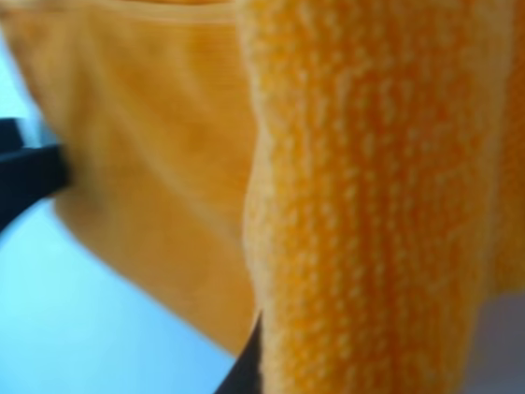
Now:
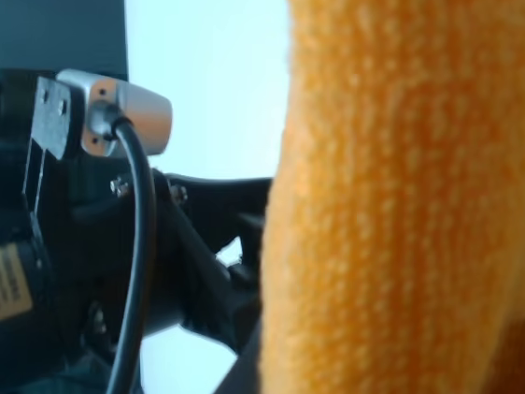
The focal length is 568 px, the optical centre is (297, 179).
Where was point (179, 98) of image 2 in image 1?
out of view
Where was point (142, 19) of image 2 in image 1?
out of view
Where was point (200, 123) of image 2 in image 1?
out of view
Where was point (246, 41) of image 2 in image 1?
out of view
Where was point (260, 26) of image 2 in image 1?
out of view
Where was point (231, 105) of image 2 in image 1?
out of view
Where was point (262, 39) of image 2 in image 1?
out of view
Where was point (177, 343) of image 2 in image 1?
out of view
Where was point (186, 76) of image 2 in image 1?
out of view
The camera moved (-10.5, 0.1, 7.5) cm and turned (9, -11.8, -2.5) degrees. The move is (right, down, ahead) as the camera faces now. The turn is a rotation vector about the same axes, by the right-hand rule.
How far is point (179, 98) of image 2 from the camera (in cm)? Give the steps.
Same point in image 1: out of view, so can't triangulate
Depth by eye ≈ 44.0 cm
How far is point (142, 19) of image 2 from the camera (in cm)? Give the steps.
Same point in image 1: out of view, so can't triangulate
Depth by eye ≈ 49.6 cm
